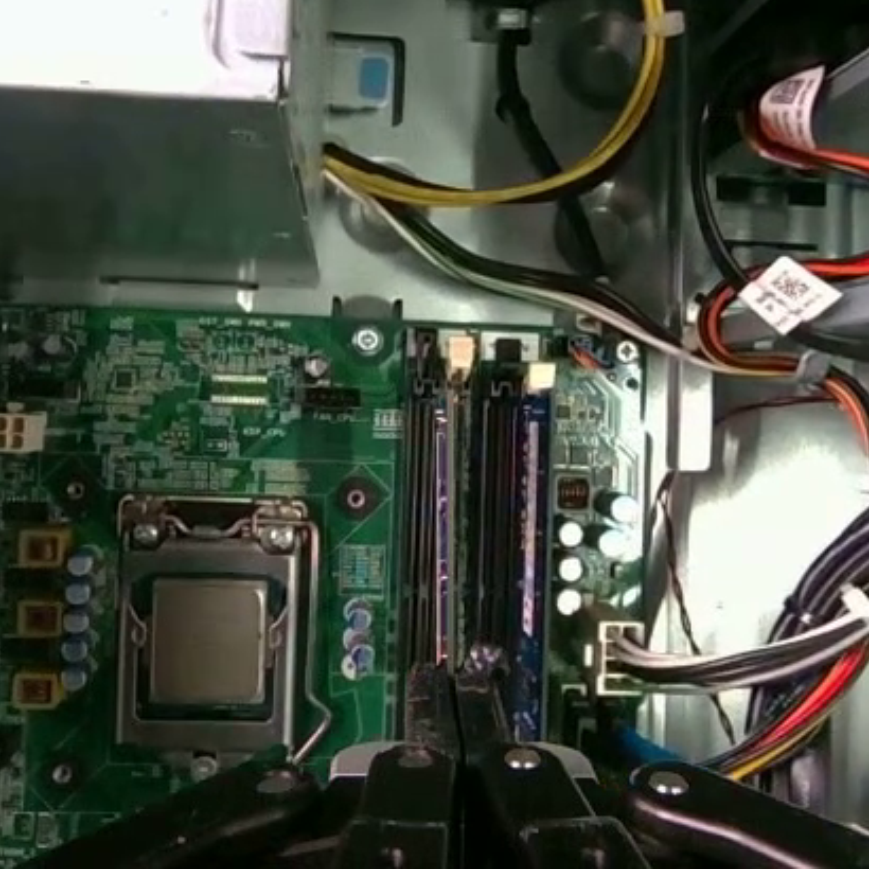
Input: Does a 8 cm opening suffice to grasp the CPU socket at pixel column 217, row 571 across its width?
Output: yes
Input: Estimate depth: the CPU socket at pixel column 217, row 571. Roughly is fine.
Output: 22 cm, roughly.
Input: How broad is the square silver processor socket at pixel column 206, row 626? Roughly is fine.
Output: Looks like 3 cm.
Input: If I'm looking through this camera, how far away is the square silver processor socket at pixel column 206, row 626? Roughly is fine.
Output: About 22 cm.
